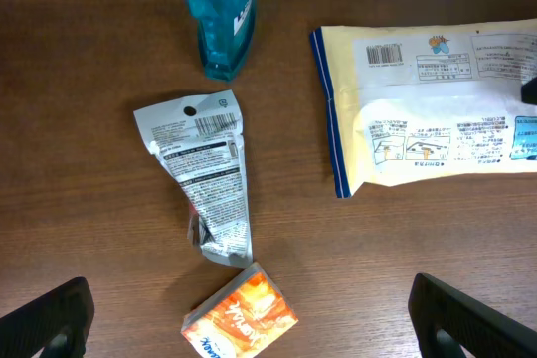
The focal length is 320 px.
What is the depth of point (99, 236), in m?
0.257
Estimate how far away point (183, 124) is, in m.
0.239
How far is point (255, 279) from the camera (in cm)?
23.7
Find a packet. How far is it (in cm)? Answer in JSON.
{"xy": [430, 118], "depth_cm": 24.0}
